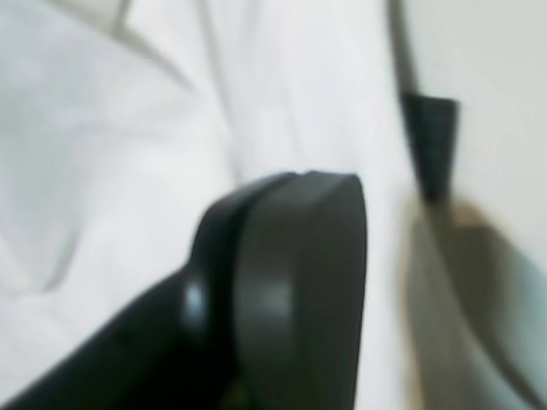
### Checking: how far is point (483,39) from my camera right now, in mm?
About 134 mm from the camera.

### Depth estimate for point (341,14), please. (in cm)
About 16.0 cm.

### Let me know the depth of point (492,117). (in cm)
Close to 13.3 cm.

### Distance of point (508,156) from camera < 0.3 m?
yes

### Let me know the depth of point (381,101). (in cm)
Looks like 15.2 cm.

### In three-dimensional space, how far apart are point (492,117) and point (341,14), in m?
That's roughly 0.044 m.

